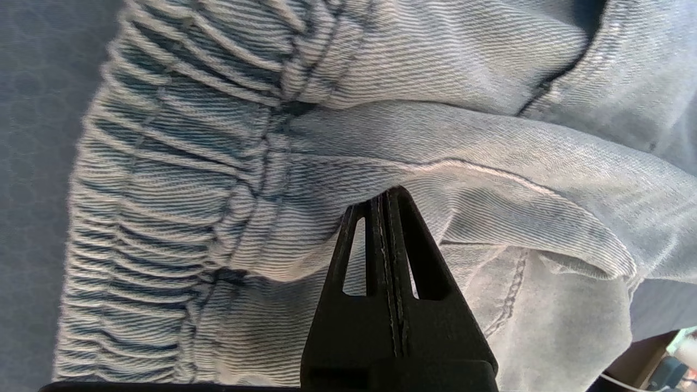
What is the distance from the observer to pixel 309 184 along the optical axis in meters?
0.107

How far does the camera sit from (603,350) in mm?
251

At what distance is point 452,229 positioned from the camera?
15.7 cm

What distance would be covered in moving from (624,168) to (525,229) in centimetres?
4.9

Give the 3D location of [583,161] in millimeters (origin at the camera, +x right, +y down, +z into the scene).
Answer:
(97, -16, 149)

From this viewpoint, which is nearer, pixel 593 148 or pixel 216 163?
pixel 216 163

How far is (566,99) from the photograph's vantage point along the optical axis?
0.157m

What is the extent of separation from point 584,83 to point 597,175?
3.9 cm

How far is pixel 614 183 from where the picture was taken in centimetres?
15.7

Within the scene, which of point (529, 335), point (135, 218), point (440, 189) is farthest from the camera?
point (529, 335)

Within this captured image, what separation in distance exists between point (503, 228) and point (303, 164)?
9.9 cm

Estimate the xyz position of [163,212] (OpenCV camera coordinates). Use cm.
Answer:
(-5.2, 0.3, 9.9)

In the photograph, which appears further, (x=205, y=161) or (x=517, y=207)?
(x=517, y=207)

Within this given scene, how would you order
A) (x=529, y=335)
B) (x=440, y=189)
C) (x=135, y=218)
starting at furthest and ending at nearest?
(x=529, y=335) → (x=440, y=189) → (x=135, y=218)

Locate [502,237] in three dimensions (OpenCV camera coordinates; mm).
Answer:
(68, 17, 160)

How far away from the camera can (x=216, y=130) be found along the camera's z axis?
3.78 inches

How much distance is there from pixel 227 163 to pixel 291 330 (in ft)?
0.203

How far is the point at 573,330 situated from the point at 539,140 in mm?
179

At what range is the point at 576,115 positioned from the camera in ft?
0.537

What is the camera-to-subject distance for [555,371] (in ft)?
0.877

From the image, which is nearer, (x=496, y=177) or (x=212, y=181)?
(x=212, y=181)

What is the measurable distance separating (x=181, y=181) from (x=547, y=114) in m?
0.151

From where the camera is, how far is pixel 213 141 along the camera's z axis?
0.097 meters
